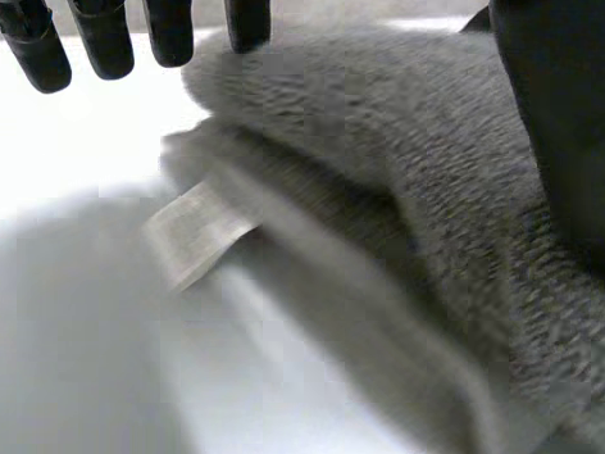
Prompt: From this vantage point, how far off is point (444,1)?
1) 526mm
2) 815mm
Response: 2

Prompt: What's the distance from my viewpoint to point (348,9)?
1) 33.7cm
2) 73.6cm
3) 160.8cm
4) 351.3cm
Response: 2

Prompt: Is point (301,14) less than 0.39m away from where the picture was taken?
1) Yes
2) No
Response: 2

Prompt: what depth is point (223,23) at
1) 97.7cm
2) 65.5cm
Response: 2

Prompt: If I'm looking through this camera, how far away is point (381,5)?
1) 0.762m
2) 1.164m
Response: 1

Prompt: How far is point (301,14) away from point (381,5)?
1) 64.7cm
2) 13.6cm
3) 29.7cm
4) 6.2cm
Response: 2

